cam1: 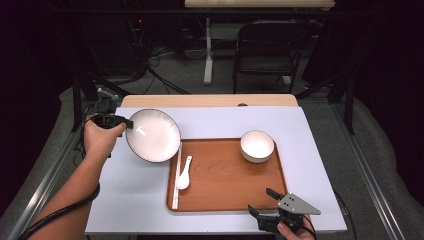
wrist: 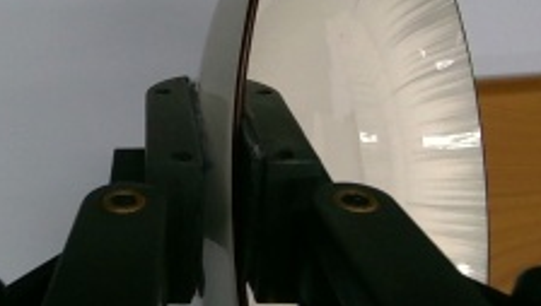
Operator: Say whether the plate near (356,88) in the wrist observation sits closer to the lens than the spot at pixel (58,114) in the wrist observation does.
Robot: yes
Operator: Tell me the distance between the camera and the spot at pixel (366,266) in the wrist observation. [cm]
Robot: about 6.5 cm
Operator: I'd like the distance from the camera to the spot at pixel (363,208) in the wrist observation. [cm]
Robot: about 7.9 cm
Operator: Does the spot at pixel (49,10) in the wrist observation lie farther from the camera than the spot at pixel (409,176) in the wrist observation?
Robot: yes
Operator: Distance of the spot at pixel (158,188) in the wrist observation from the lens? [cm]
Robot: about 7.6 cm
